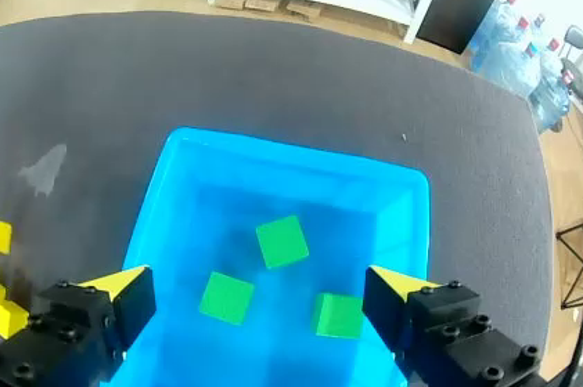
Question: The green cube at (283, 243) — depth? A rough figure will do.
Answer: Approximately 19 cm.

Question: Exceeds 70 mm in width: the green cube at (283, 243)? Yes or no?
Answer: No.

